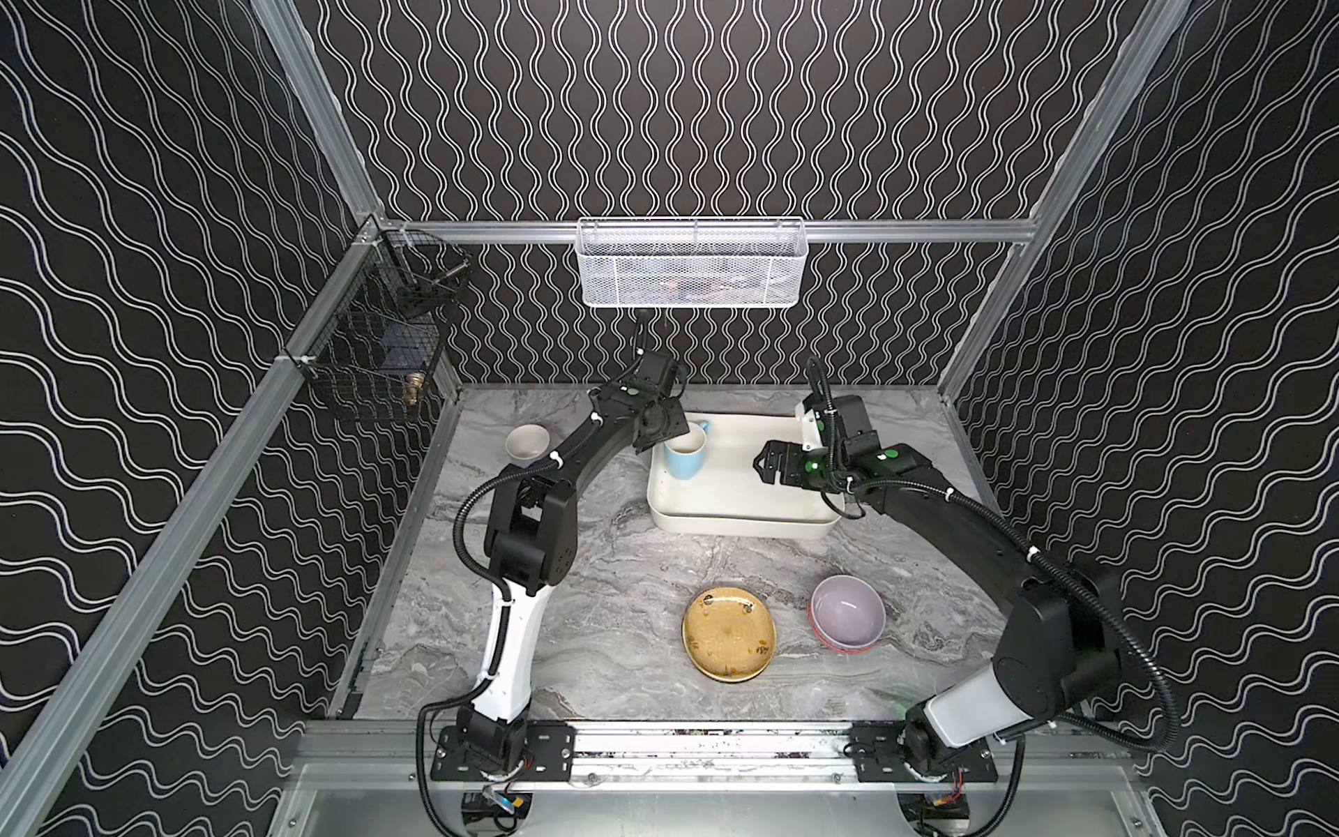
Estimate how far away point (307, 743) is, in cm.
78.1
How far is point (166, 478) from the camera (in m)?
0.56
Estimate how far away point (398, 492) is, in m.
1.04
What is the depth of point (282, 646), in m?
0.73
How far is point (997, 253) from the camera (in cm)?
99.8
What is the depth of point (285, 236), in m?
0.73
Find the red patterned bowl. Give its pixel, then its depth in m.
(824, 639), 0.803 m
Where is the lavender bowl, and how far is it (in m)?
(847, 612), 0.857 m
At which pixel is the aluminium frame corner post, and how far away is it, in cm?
(347, 159), 83.6 cm
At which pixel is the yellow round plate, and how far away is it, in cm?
(729, 634), 84.7 cm
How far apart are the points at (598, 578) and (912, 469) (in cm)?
57.0
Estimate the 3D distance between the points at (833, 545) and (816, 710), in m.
0.29
